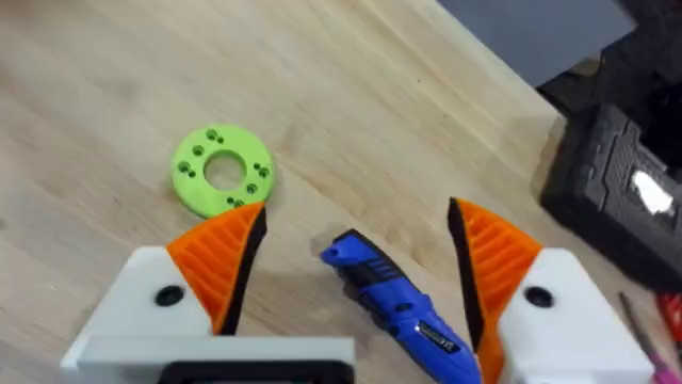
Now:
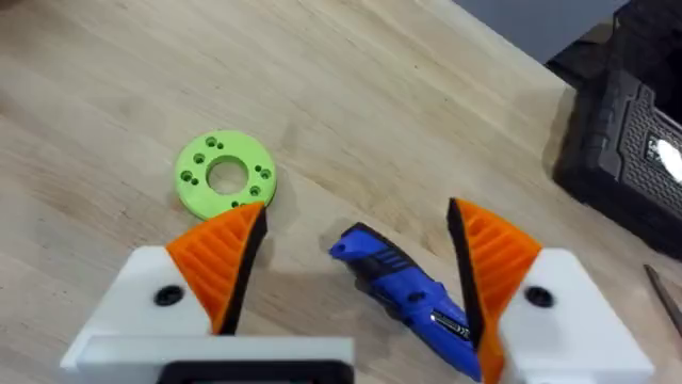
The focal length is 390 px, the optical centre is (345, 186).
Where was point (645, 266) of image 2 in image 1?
[619, 293]
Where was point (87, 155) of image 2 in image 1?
[83, 136]
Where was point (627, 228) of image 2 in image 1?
[605, 256]
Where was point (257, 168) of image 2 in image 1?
[255, 165]
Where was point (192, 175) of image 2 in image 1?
[189, 167]
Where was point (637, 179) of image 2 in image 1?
[619, 210]
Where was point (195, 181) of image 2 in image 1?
[192, 173]
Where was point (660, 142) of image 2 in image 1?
[641, 177]
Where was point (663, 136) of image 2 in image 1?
[645, 171]
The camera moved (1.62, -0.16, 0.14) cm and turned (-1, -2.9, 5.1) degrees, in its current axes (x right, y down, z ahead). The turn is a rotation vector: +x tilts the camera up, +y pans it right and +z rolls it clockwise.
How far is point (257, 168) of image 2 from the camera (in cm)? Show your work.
Match in image 1: (255, 165)
Lens distortion: small
Corrected for the turn = (255, 165) rotated by (1, 2.9, -5.1) degrees = (274, 166)
Shift in x = 274 - 257 = 17 px
Pixels from centre = 274 - 345 = -71 px
Depth = (focal length × move right - pixels from centre × move ahead) / shift = (390 × 1.62 - (-71) × 0.14) / 17 = (631.8 - (-9.94)) / 17 = 641.74 / 17 = 37.7 cm
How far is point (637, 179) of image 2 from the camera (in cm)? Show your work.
Match in image 1: (619, 210)
Lens distortion: small
Corrected for the turn = (619, 210) rotated by (1, 2.9, -5.1) degrees = (650, 178)
Shift in x = 650 - 637 = 13 px
Pixels from centre = 650 - 345 = 305 px
Depth = (focal length × move right - pixels from centre × move ahead) / shift = (390 × 1.62 - 305 × 0.14) / 13 = (631.8 - 42.7) / 13 = 589.1 / 13 = 45.3 cm
